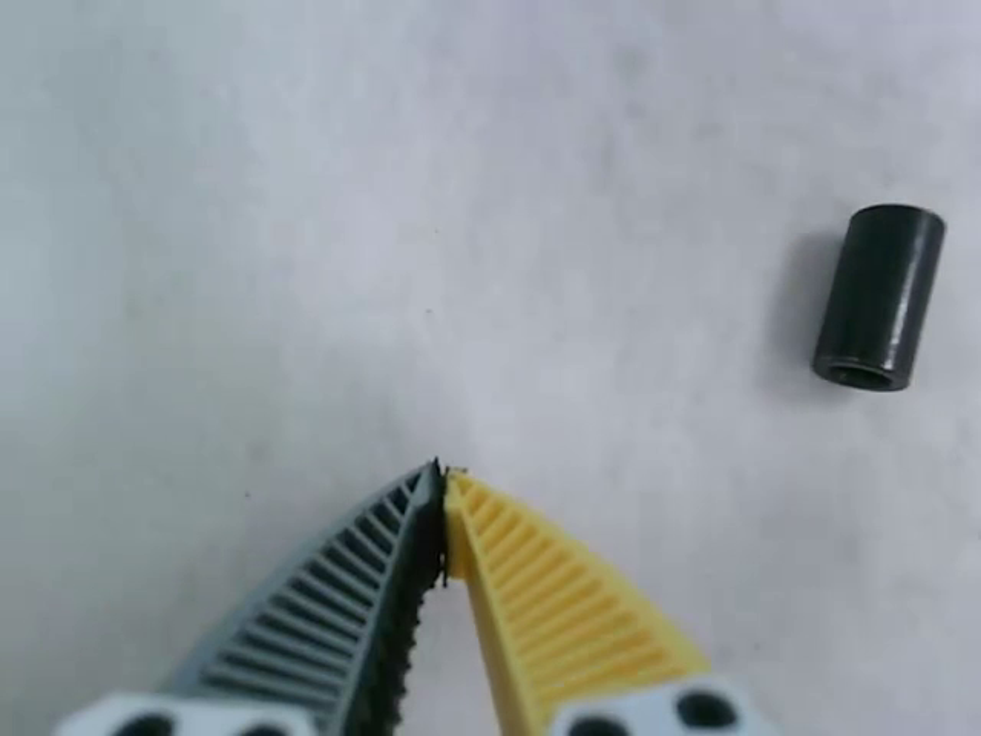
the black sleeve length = 3.8 cm
